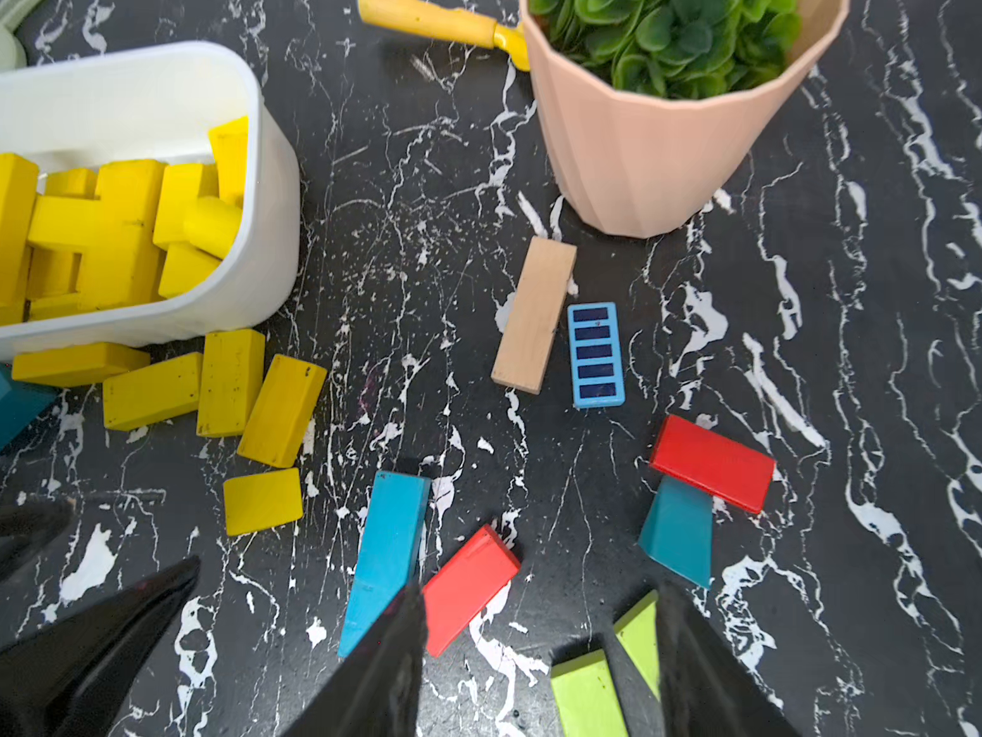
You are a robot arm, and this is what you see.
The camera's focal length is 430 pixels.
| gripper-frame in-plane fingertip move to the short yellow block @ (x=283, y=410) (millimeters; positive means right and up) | -157, -51 |
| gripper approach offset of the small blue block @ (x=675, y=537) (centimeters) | 9.3 |
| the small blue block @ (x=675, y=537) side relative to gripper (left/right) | right |
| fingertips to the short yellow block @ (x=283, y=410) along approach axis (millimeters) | 153 |
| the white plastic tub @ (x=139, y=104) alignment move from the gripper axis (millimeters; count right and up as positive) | -270, 105 |
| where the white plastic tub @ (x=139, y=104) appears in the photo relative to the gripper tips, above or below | above |
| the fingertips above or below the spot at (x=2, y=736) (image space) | above |
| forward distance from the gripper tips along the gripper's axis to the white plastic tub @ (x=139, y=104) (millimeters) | 260 |
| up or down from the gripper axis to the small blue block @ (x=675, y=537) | down |
